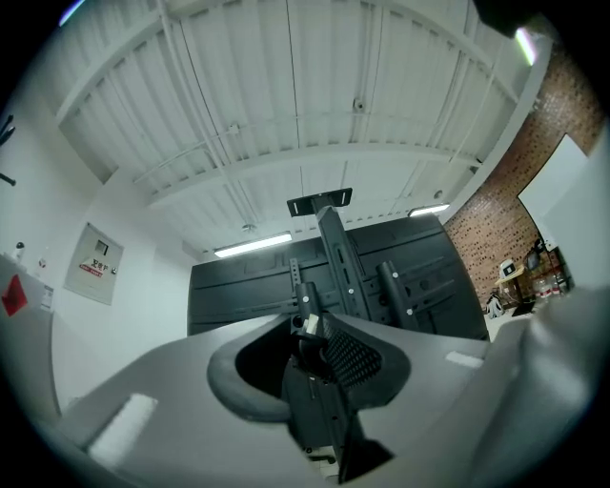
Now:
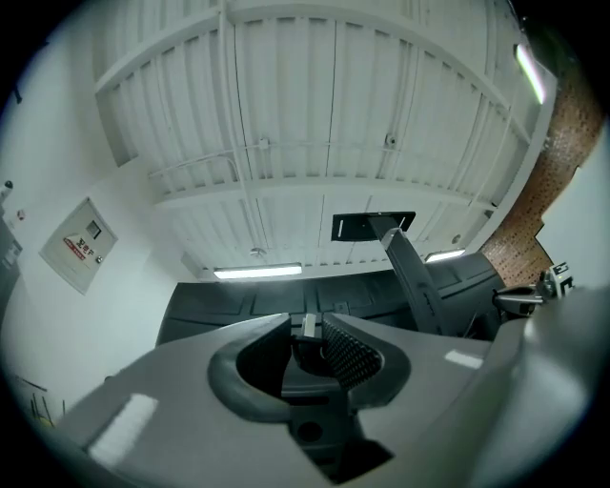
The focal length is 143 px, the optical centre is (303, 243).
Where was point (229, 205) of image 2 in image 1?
[214, 190]
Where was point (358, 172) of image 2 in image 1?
[330, 139]
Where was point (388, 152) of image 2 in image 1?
[358, 116]
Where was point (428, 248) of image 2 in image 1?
[411, 203]
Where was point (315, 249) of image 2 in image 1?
hidden
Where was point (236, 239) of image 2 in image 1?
[228, 219]
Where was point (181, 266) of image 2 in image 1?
[184, 254]
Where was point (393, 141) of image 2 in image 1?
[361, 106]
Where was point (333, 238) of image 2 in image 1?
[293, 215]
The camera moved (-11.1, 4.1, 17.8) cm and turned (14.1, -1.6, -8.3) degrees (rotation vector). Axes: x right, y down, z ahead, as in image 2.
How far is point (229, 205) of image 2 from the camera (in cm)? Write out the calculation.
Match in image 1: (214, 190)
Lens distortion: too large to triangulate
Depth by eye ≈ 152.1 cm
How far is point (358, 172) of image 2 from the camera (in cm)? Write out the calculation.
Match in image 1: (330, 139)
Lens distortion: too large to triangulate
Depth by eye ≈ 132.1 cm
